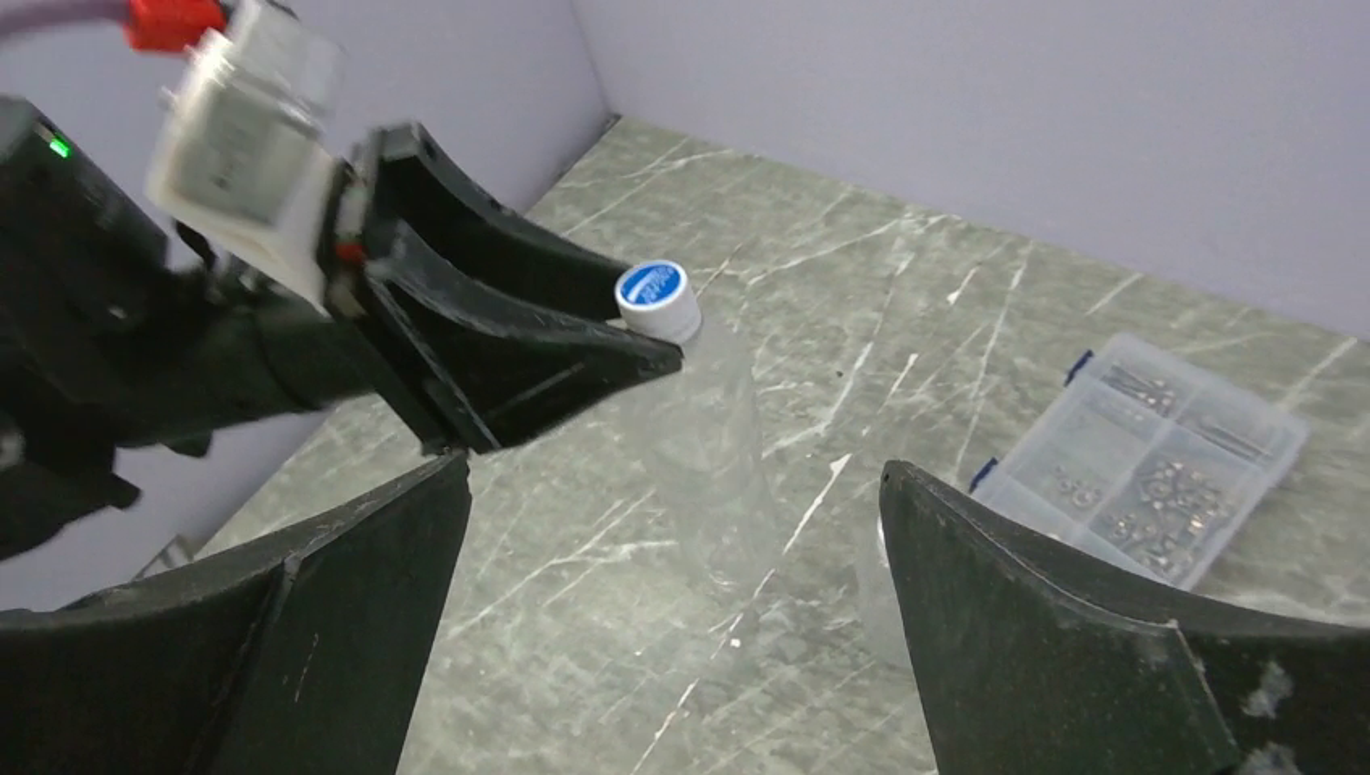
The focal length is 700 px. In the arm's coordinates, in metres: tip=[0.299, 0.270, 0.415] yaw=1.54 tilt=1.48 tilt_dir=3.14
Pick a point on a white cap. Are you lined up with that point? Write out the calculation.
White cap: at (653, 294)
Going straight down, the gripper lands at: (856, 740)
Gap right in the image ≈ -0.032 m
Gap up in the image ≈ 0.115 m
Image right, in the arm's axes = (cos(yaw), sin(yaw)) = (cos(1.54), sin(1.54)) = (0.031, 1.000)
Image up, in the arm's axes = (-sin(yaw), cos(yaw)) = (-1.000, 0.031)
Move = gap right × image right + gap up × image up = -0.032 × (0.031, 1.000) + 0.115 × (-1.000, 0.031) = (-0.116, -0.028) m
Target = tip + move = (0.299, 0.270) + (-0.116, -0.028) = (0.183, 0.242) m
Length of the move = √((-0.116)² + (-0.028)²) = 0.119 m
Lined up (within 0.02 m)? 0.119 ≥ 0.02, so no
